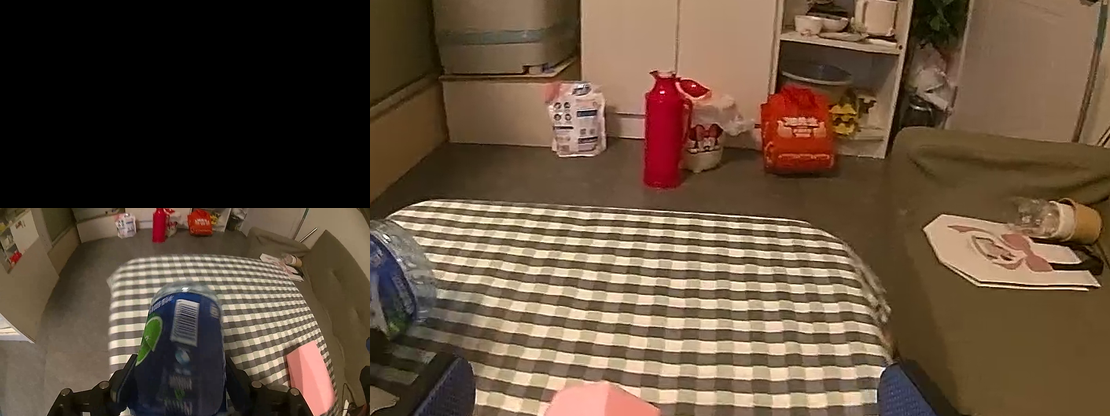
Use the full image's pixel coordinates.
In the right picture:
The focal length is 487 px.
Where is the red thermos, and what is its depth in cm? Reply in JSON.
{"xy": [665, 130], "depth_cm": 141.7}
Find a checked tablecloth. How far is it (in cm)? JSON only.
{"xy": [741, 319], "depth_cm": 29.6}
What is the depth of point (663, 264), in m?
0.34
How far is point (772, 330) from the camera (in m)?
0.29
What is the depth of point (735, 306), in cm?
30.7
